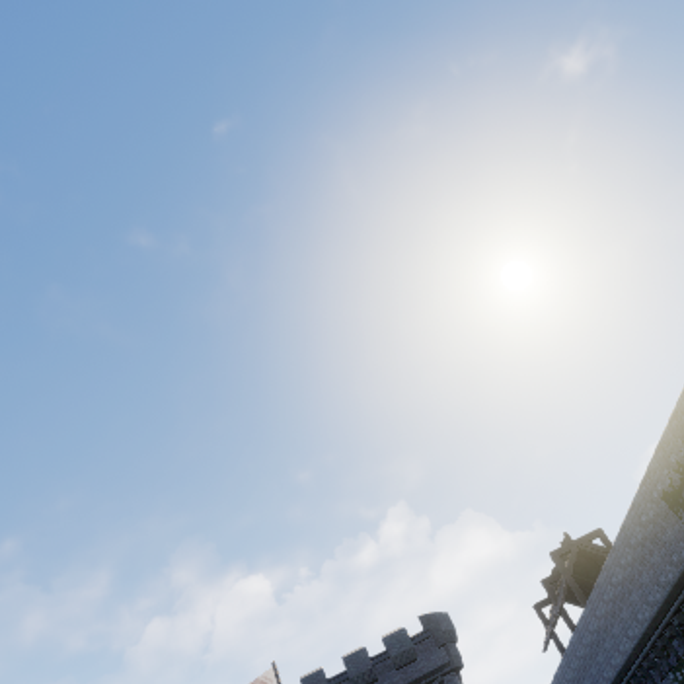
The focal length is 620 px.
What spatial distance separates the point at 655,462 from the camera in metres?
18.4

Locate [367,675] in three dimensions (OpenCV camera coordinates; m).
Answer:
(1.79, 18.56, 36.56)

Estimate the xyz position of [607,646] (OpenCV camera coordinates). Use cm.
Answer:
(1115, 1254, 2542)

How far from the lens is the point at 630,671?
2431cm

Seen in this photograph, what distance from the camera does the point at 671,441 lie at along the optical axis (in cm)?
1735

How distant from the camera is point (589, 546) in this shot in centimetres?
3011

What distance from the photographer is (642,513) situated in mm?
19965

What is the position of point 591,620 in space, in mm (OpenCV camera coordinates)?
(10769, 11782, 26093)

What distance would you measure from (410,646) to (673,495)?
23766 mm

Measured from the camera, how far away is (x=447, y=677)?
36.8 m

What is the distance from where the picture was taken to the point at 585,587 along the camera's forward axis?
3261cm

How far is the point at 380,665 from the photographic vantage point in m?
37.2

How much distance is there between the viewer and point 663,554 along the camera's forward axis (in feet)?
64.0
